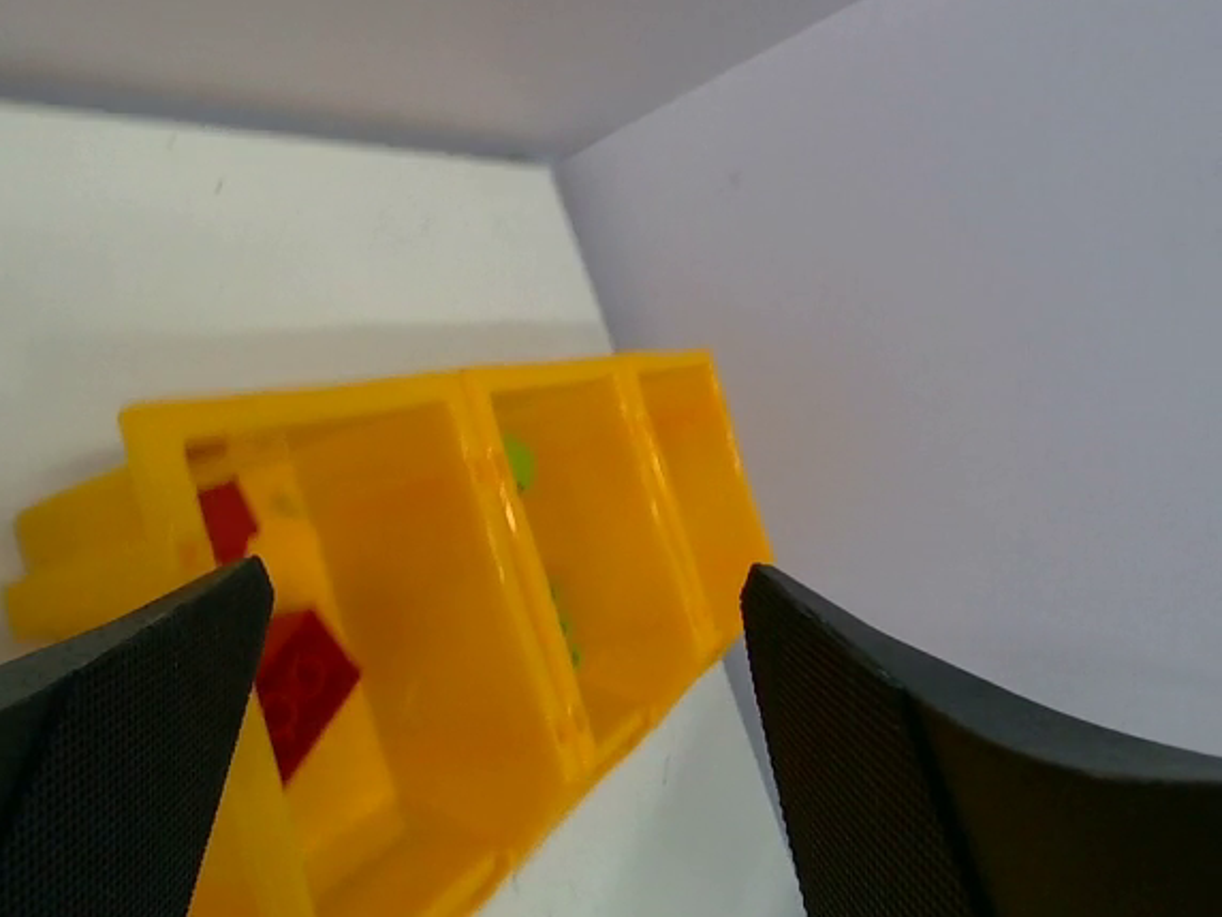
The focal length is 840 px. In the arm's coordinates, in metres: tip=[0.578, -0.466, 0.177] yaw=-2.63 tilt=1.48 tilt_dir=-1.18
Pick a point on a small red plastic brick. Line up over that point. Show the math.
Small red plastic brick: pixel (308, 676)
Going straight down, the gripper lands at: (81, 703)
Gap right in the image ≈ 0.056 m
Gap up in the image ≈ 0.018 m
Image right, in the arm's axes = (cos(yaw), sin(yaw)) = (cos(-2.63), sin(-2.63)) = (-0.872, -0.490)
Image up, in the arm's axes = (-sin(yaw), cos(yaw)) = (0.490, -0.872)
Move = gap right · image right + gap up · image up = 0.056 · (-0.872, -0.490) + 0.018 · (0.490, -0.872) = (-0.040, -0.043) m
Goal = tip + move = (0.578, -0.466) + (-0.040, -0.043) = (0.538, -0.509) m
Distance to move = √((-0.040)² + (-0.043)²) = 0.059 m
Lined up before the move (within 0.02 m)? 0.059 ≥ 0.02, so no
